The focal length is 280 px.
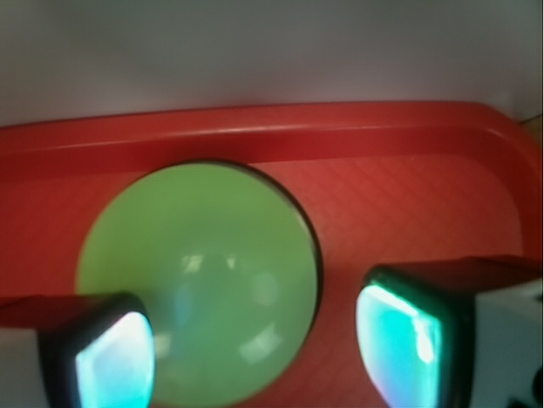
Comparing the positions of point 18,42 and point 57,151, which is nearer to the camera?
point 18,42

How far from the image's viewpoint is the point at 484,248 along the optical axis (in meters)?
0.12

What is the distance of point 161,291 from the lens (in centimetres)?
8.0

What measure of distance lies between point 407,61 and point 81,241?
0.14 m

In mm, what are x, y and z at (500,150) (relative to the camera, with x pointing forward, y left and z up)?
(116, -108, 26)

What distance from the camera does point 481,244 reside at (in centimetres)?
12.0

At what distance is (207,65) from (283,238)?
0.196ft

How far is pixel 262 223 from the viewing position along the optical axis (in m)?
0.08

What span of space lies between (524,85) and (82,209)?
0.618 feet

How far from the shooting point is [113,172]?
0.376ft

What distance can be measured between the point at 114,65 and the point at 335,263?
10.6cm

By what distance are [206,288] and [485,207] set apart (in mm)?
129

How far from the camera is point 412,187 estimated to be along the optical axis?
4.77 inches

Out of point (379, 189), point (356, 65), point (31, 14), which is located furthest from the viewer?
point (379, 189)

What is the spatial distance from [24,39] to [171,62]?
4.2 cm

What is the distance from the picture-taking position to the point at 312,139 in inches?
4.34

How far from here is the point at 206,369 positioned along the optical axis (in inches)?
3.05

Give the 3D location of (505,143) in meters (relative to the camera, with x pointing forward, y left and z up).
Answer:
(0.113, -0.108, 0.028)

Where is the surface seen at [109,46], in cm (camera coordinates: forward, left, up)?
(7.7, 4.3, 4.7)

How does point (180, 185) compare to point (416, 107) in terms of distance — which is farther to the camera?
point (416, 107)

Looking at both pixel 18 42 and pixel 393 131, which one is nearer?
pixel 18 42

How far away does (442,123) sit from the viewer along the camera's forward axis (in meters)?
0.11

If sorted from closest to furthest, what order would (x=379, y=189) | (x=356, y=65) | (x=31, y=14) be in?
(x=31, y=14) < (x=356, y=65) < (x=379, y=189)
